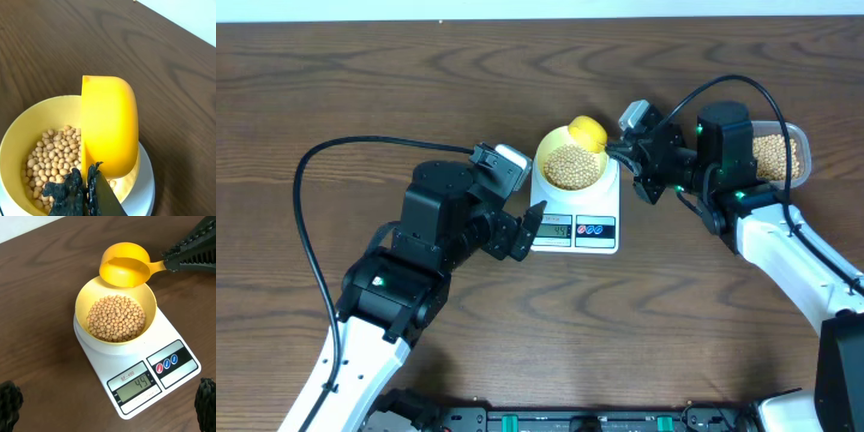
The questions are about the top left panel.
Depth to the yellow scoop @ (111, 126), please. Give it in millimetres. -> 110 mm
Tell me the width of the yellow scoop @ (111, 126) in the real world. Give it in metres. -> 0.030 m
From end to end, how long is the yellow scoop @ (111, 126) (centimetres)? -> 5.6 cm
